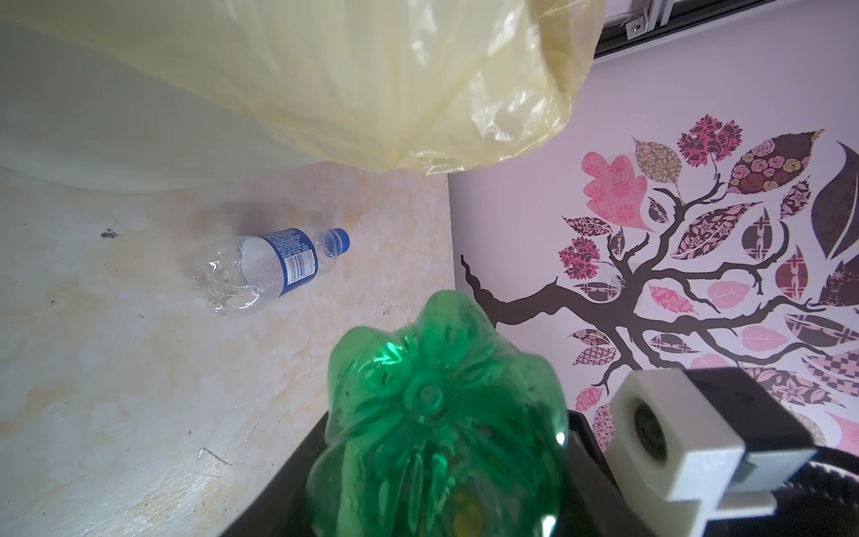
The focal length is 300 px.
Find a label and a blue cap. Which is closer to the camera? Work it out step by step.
Label: pixel (291, 241), depth ≈ 28.3 cm
Blue cap: pixel (338, 232), depth ≈ 36.1 cm
Depths: 28.3 < 36.1
Answer: label
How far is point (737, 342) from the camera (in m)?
0.531
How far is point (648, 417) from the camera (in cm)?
11.7
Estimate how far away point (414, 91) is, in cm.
6.1
